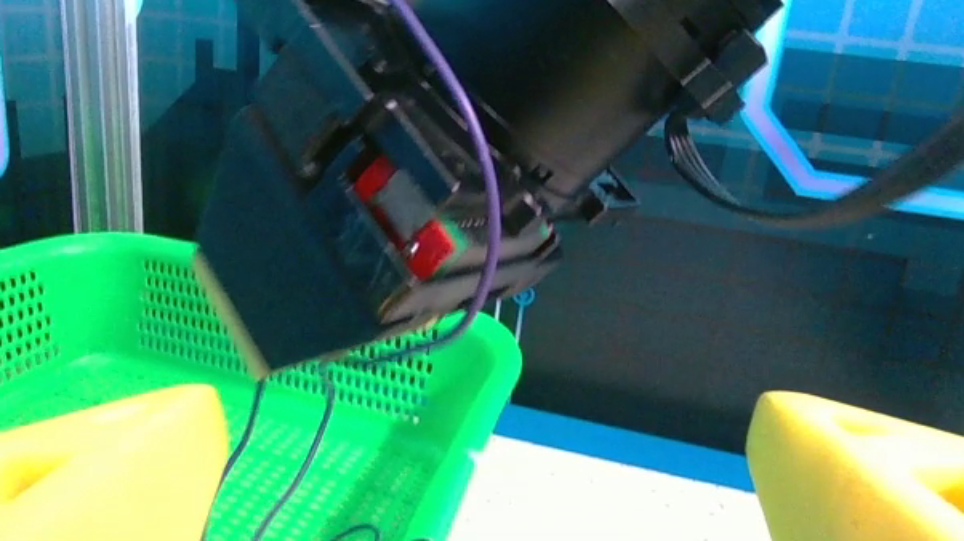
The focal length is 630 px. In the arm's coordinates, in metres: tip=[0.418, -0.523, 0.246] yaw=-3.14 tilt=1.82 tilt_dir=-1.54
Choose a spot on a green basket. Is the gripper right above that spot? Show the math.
Green basket: pixel (495, 364)
Where the gripper would land: below the picture
Gap right in the picture ≈ 0.014 m
Gap up in the picture ≈ 0.257 m
Picture right, in the arm's axes = (cos(yaw), sin(yaw)) = (cos(-3.14), sin(-3.14)) = (-1.000, -0.002)
Picture up, in the arm's axes = (-sin(yaw), cos(yaw)) = (0.002, -1.000)
Move = gap right * picture right + gap up * picture up = 0.014 * (-1.000, -0.002) + 0.257 * (0.002, -1.000) = (-0.013, -0.257) m
New position = tip + move = (0.418, -0.523) + (-0.013, -0.257) = (0.405, -0.780) m
Distance to move = sqrt((-0.013)^2 + (-0.257)^2) = 0.257 m
Lined up (within 0.02 m)? 0.257 >= 0.02, so no
